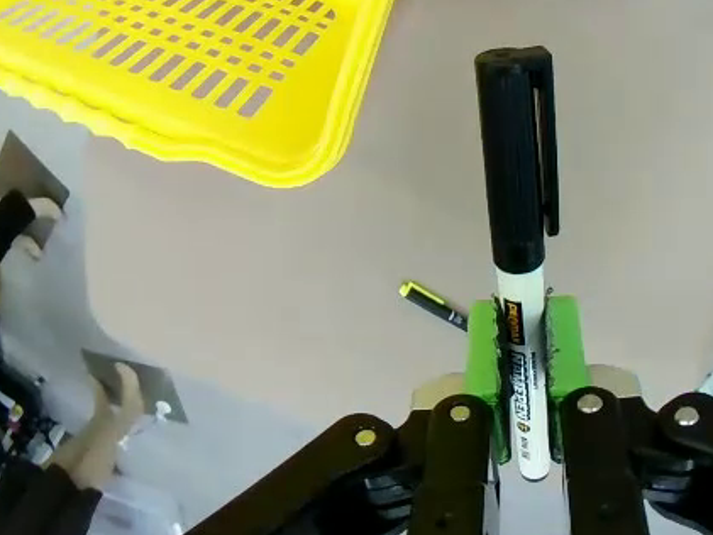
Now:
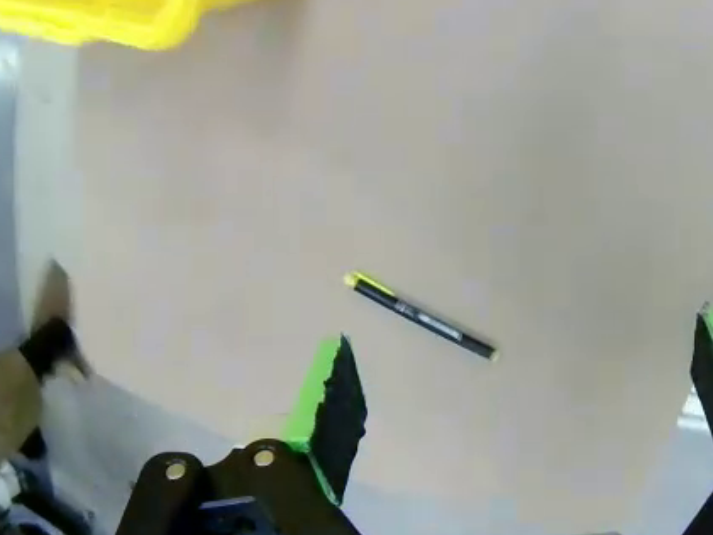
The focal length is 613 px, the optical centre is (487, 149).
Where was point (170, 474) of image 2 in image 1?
on the gripper
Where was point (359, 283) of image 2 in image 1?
[411, 292]
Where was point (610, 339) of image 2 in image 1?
[634, 351]
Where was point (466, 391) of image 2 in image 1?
hidden
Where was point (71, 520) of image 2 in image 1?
[22, 386]
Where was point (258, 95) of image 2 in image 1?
hidden
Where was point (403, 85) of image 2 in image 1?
hidden
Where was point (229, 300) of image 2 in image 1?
[272, 290]
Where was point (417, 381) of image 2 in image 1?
[453, 371]
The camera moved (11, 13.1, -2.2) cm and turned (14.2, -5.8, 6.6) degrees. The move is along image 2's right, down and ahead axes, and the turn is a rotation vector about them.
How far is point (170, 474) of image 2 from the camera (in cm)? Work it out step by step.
Match in image 1: it moves with the camera, so can't triangulate
Depth by eye: about 8.7 cm
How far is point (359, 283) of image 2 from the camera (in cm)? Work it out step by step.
Match in image 1: (411, 292)
Lens distortion: small
Without the rotation = (411, 292) rotated by (-14.2, 5.8, -6.6) degrees = (497, 469)
Shift in y = 469 - 283 = 186 px
Pixels from centre = 469 - 149 = 320 px
Depth = (focal length * move down - pixels from centre * move ahead) / shift = (613 * 13.1 - 320 * (-2.2)) / 186 = (8030.3 - (-704)) / 186 = 8734.3 / 186 = 47.0 cm
